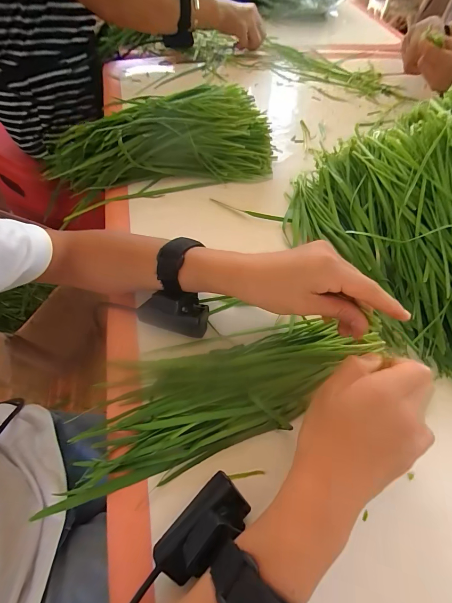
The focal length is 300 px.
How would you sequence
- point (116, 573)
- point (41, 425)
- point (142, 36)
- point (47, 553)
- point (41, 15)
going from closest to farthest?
point (116, 573)
point (47, 553)
point (41, 425)
point (41, 15)
point (142, 36)

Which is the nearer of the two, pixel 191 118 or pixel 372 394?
pixel 372 394

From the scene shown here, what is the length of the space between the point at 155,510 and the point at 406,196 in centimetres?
39.9

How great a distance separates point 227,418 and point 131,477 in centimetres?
9.3

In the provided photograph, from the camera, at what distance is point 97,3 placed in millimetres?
581

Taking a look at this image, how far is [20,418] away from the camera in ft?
1.18

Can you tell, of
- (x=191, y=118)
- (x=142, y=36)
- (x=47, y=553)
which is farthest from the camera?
(x=142, y=36)

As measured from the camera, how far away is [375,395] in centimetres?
20.1

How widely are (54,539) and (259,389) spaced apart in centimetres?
27.8

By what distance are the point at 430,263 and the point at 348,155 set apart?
0.19 meters

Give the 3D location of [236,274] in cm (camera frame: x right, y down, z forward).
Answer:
(0.9, -2.4, 26.2)

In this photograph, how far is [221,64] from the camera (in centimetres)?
64.0

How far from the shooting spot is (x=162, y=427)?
0.25 metres

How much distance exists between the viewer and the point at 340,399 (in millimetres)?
208

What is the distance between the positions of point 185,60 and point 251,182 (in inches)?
16.65

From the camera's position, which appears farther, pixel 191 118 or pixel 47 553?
pixel 191 118

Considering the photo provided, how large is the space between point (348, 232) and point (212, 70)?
52.6 cm

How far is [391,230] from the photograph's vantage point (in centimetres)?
34.2

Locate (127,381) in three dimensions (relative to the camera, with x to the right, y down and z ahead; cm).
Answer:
(-9.8, 8.0, 29.4)

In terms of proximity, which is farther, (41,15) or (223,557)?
(41,15)

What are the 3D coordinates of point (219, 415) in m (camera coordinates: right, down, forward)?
(-0.005, 0.099, 0.257)

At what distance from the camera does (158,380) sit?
28.8cm

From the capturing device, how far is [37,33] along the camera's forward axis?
2.076 feet
